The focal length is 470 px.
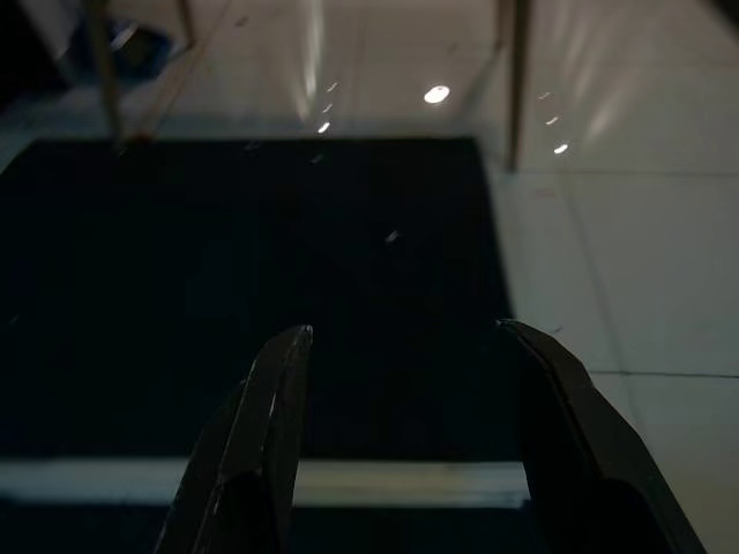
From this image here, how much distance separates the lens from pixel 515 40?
101.9 centimetres

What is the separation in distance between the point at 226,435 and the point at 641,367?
3.228 feet

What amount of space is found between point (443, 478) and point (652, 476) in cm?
77.7

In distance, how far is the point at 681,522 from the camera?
6.0 centimetres

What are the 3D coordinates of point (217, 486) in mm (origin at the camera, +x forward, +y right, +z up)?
(67, -21, -31)

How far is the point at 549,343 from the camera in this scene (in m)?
0.09

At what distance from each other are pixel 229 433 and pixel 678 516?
0.06 m

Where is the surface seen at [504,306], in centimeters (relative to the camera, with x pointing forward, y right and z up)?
(96.4, 27.7, -7.4)

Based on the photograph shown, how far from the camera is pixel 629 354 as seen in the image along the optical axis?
89.9 centimetres

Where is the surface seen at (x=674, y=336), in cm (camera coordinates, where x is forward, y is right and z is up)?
(92.2, 60.3, -13.0)

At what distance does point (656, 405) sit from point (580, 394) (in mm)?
927

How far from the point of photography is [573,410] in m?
0.07

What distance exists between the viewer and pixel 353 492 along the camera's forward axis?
765mm

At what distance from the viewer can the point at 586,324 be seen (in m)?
0.94

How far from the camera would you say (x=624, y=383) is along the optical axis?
0.86m

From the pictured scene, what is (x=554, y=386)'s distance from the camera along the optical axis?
7.9 cm

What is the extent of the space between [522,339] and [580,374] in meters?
0.01
